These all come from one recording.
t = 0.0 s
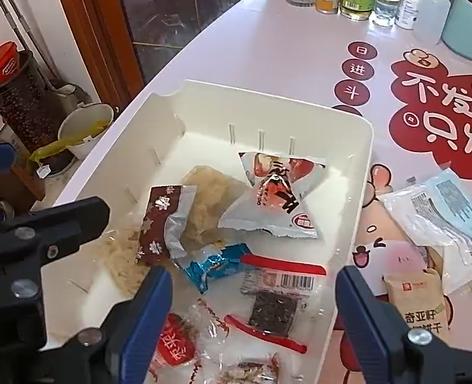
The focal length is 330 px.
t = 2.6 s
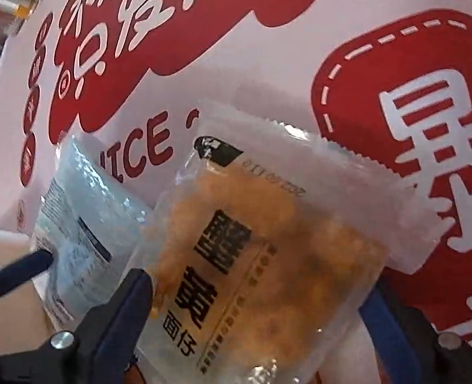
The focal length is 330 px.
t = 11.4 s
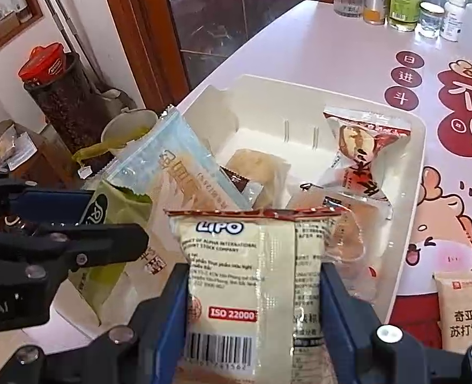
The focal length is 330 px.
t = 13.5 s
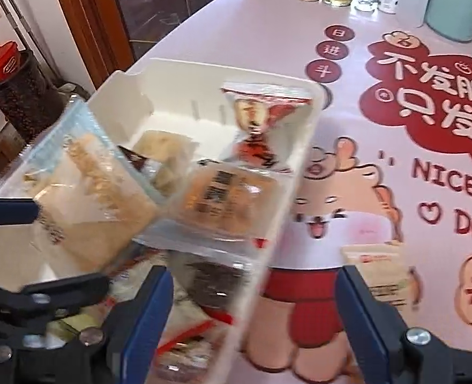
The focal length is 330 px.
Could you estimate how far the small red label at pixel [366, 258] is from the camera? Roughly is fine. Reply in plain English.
Relative to the camera, the small red label at pixel [366, 258] sits at a depth of 28 centimetres.

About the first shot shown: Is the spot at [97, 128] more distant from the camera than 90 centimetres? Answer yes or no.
yes

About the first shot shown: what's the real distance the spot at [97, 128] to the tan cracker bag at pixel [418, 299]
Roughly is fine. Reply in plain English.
The estimated distance from the tan cracker bag at pixel [418, 299] to the spot at [97, 128] is 134 centimetres.

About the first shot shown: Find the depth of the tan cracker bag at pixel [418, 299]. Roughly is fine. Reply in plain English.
The estimated depth of the tan cracker bag at pixel [418, 299] from the camera is 27 centimetres.

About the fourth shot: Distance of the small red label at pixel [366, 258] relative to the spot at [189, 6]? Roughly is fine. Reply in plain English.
Taking depth into account, the spot at [189, 6] and the small red label at pixel [366, 258] are 92 centimetres apart.

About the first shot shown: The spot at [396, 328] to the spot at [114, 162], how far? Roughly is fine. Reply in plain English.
The distance separating the spot at [396, 328] and the spot at [114, 162] is roughly 30 centimetres.

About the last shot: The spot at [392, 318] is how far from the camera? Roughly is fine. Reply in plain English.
Along the camera's viewing axis, the spot at [392, 318] is 8 centimetres out.

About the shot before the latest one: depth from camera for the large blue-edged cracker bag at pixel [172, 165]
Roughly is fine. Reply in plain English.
Measured from the camera, the large blue-edged cracker bag at pixel [172, 165] is 27 centimetres away.

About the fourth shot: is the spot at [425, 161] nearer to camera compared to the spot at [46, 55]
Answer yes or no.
yes

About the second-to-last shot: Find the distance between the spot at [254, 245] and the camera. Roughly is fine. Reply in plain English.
The spot at [254, 245] sits 11 centimetres from the camera.

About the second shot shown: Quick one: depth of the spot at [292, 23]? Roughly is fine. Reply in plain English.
The spot at [292, 23] sits 14 centimetres from the camera.

